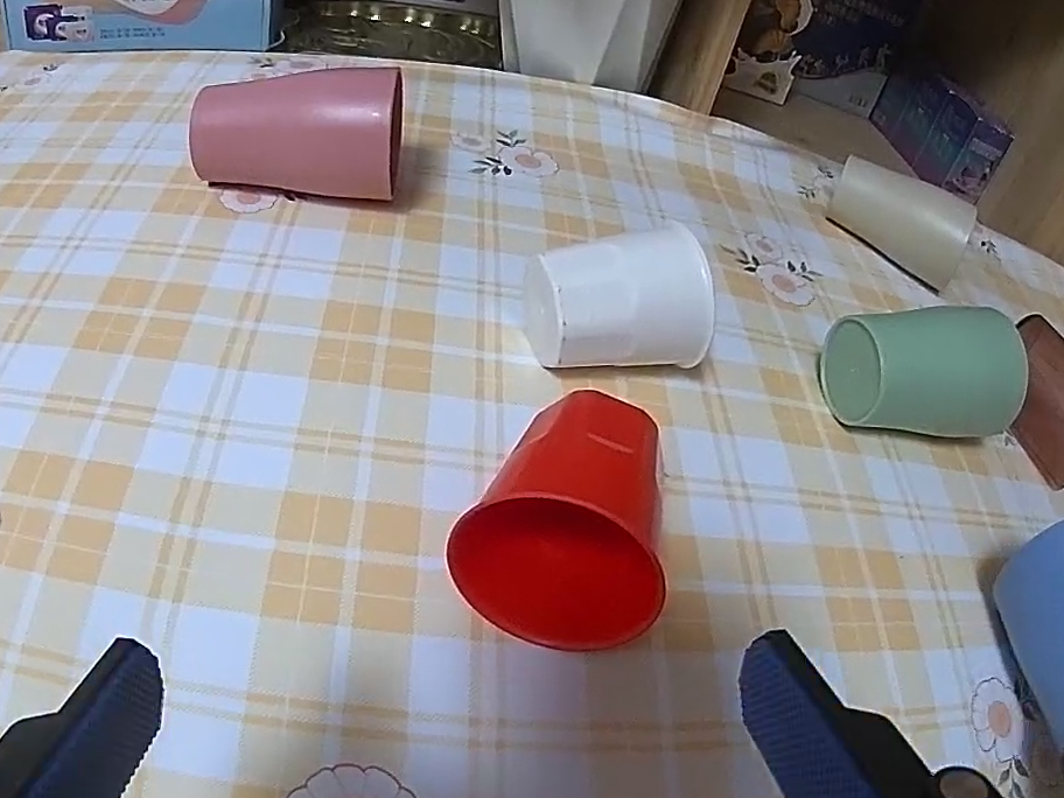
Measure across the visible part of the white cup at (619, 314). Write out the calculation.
True span ≈ 5.3 cm
Endpoints: (618, 236), (620, 366)
Apparent span = √((620 - 618)² + (366 - 236)²) = 130 px
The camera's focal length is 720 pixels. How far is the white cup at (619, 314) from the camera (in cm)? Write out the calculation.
Distance = focal length × true span / apparent span = 720 × 5.3 / 130 = 29.4 cm
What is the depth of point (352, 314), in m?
0.308
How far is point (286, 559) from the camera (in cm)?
22.9
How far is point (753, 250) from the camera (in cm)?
40.5
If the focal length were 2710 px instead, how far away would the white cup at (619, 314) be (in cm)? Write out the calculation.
Distance = focal length × true span / apparent span = 2710 × 5.3 / 130 = 110.5 cm
